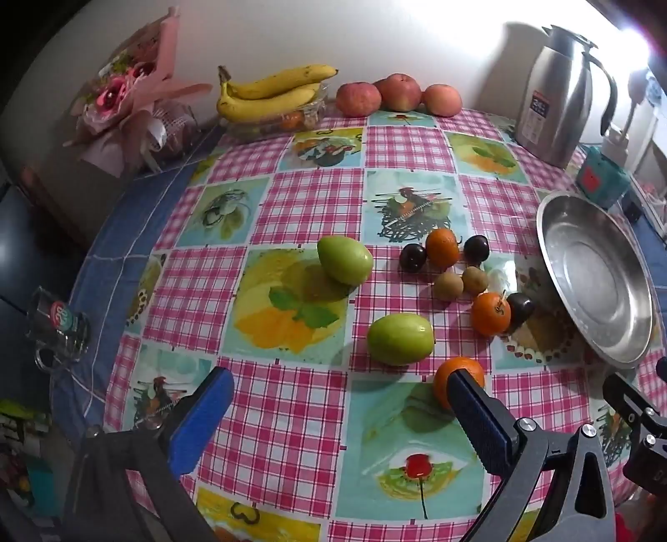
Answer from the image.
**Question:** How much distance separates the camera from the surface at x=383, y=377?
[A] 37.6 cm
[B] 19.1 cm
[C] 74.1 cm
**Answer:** [B] 19.1 cm

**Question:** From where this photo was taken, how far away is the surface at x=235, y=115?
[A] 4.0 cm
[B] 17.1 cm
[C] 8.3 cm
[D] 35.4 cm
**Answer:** [D] 35.4 cm

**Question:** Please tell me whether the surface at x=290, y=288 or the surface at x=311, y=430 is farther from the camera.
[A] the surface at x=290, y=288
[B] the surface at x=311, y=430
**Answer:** [A] the surface at x=290, y=288

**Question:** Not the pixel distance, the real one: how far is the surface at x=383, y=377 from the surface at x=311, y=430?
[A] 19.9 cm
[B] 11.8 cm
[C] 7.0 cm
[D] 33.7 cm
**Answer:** [C] 7.0 cm

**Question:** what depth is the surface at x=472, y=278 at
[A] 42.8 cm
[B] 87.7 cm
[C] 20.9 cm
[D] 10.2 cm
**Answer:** [C] 20.9 cm

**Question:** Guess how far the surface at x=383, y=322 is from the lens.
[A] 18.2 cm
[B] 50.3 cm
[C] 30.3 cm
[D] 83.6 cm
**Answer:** [A] 18.2 cm

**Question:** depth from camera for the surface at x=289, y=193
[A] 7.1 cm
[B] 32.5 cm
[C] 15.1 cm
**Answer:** [B] 32.5 cm

